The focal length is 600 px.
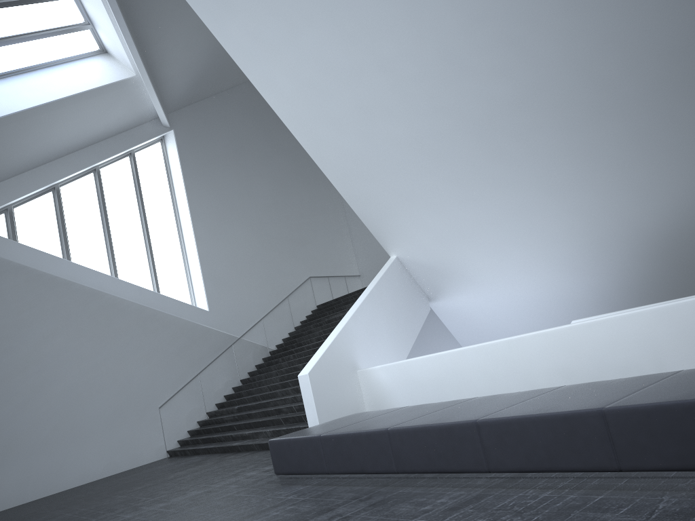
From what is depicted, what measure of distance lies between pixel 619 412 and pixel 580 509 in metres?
0.70

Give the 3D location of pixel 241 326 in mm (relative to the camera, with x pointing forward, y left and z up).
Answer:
(18866, 3308, -2074)

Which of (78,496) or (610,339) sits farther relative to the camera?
(78,496)

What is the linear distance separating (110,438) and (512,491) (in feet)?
39.7

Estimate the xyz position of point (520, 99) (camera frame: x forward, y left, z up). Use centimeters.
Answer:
(936, -269, 251)

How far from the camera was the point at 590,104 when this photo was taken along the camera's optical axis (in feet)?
29.1

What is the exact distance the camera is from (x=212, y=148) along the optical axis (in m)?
20.1

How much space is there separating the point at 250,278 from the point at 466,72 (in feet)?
39.8

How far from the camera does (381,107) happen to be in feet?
36.1

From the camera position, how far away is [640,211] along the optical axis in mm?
10349

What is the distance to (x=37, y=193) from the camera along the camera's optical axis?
15180 mm

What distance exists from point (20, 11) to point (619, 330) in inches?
508

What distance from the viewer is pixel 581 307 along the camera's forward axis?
14.0 meters

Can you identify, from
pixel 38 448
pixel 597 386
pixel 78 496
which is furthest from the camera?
pixel 38 448

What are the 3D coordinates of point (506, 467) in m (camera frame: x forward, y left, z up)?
(4.85, -1.28, -1.67)

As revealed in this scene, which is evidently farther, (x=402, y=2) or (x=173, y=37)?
(x=173, y=37)

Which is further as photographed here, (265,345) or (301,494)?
(265,345)

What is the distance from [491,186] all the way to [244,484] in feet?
22.9

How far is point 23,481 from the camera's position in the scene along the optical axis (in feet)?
41.2

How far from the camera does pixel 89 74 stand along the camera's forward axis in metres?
14.9

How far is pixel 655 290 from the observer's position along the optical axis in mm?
12133

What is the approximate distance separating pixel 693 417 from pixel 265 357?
635 inches

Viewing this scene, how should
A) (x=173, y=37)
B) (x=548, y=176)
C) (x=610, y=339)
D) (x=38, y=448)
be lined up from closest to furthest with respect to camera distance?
(x=610, y=339) < (x=548, y=176) < (x=38, y=448) < (x=173, y=37)
